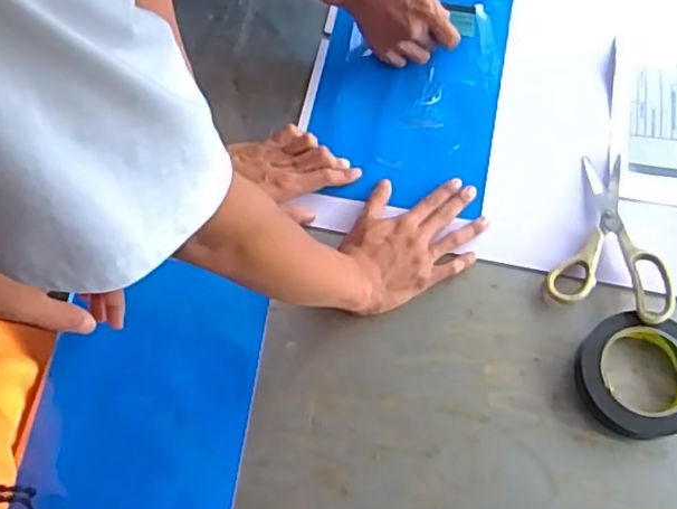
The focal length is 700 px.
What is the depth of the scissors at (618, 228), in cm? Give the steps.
Edges: (583, 157), (661, 322)
Physical size across the view ~ 17.9 cm
Size in pixels = sqrt((661 - 583)**2 + (322 - 157)**2) = 183 px
Depth = focal length * physical size / size in pixels = 700 * 17.9 / 183 = 68.5 cm
